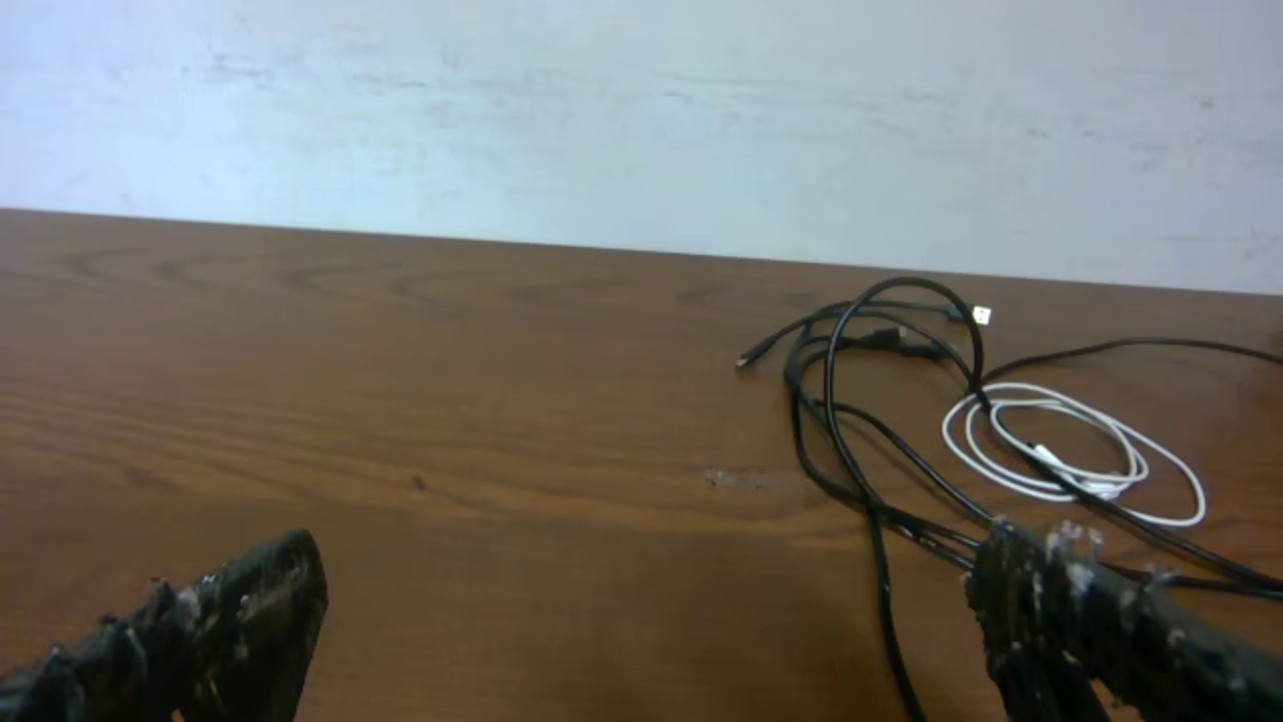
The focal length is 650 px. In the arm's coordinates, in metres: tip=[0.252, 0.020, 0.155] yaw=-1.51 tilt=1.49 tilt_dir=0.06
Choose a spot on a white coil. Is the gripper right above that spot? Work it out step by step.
White coil: at (1073, 452)
Spot straight below the gripper: below the picture
Offset right in the picture ≈ 0.259 m
Offset up in the picture ≈ 0.244 m
Picture right, in the arm's axes = (cos(yaw), sin(yaw)) = (cos(-1.51), sin(-1.51)) = (0.061, -0.998)
Picture up, in the arm's axes = (-sin(yaw), cos(yaw)) = (0.998, 0.061)
Move = offset right × picture right + offset up × picture up = 0.259 × (0.061, -0.998) + 0.244 × (0.998, 0.061) = (0.259, -0.244) m
Target = tip + move = (0.252, 0.020) + (0.259, -0.244) = (0.511, -0.224) m
Length of the move = √(0.259² + (-0.244)²) = 0.356 m
Lined up (within 0.02 m)? 0.356 ≥ 0.02, so no
